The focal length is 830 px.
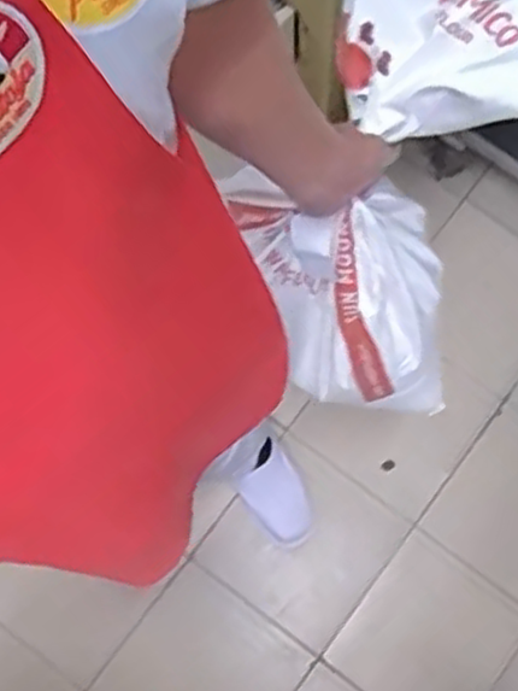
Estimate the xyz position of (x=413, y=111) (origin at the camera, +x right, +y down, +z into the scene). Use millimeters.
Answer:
(144, -213, 785)

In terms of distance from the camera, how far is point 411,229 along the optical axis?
959mm

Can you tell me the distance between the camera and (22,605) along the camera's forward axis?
1.48 metres

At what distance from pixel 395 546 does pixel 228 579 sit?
311 millimetres

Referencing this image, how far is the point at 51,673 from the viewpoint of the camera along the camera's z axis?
4.702ft

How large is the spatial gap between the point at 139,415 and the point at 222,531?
1.03 meters

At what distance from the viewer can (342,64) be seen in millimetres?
821

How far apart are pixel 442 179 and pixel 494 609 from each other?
84.9 cm

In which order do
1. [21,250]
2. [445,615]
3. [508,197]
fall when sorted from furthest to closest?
[508,197] → [445,615] → [21,250]

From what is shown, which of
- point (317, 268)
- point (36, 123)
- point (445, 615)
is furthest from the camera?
point (445, 615)

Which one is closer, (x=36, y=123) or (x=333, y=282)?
(x=36, y=123)

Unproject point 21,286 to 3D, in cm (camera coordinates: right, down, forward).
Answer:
(-9.4, -2.2, 34.0)

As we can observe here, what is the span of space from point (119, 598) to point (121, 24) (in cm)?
133.7

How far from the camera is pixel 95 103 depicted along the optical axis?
300 millimetres

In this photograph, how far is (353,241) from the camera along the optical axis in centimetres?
86.1

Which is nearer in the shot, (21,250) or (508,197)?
(21,250)

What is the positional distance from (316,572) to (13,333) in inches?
47.93

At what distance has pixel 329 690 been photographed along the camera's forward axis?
4.637ft

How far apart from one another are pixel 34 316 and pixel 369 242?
55.5 centimetres

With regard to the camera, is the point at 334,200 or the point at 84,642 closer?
the point at 334,200

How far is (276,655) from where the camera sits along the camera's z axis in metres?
1.44

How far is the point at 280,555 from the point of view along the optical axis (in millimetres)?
1494

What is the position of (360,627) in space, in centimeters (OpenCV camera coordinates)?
(18.3, 50.8, 145.0)
